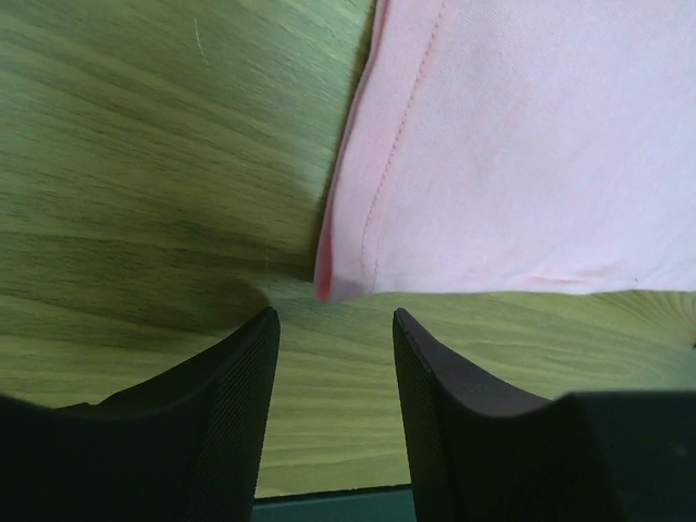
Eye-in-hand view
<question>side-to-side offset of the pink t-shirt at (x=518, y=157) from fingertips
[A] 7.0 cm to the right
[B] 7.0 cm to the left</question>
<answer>[A]</answer>
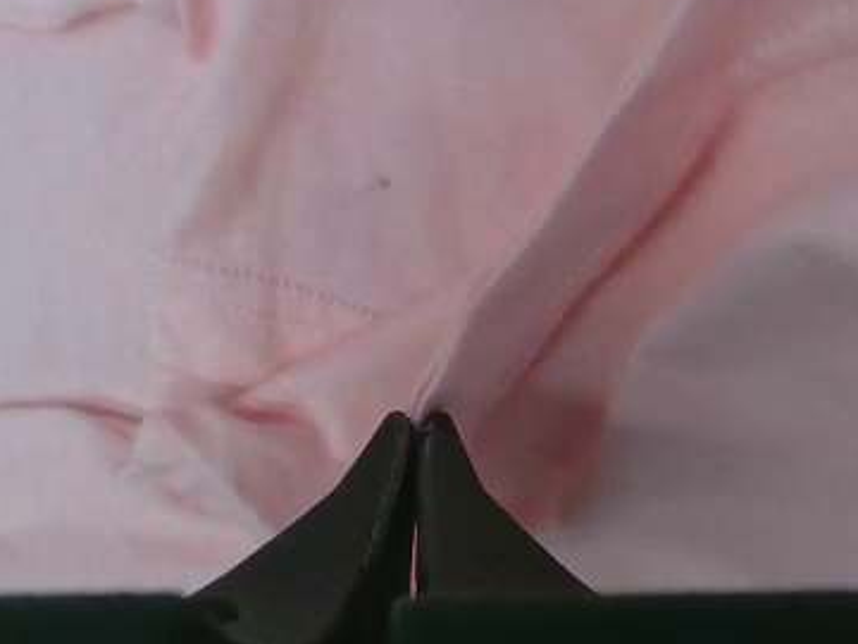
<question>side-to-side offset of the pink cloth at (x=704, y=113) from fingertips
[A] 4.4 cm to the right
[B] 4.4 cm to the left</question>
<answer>[A]</answer>
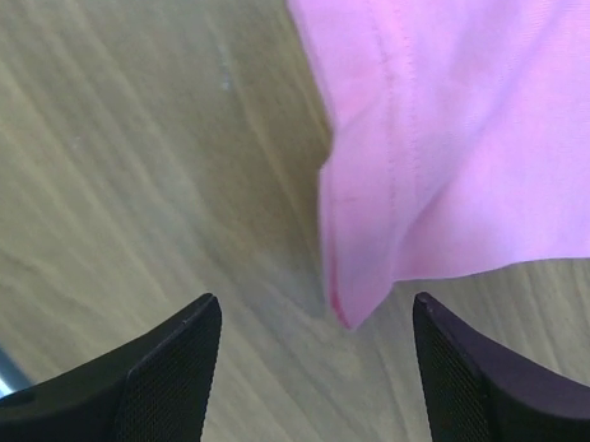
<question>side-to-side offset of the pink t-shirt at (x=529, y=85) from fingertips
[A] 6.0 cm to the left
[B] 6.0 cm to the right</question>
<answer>[B]</answer>
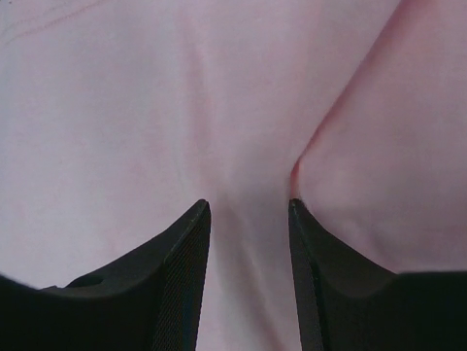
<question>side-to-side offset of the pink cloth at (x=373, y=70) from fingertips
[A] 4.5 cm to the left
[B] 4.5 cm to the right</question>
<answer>[B]</answer>
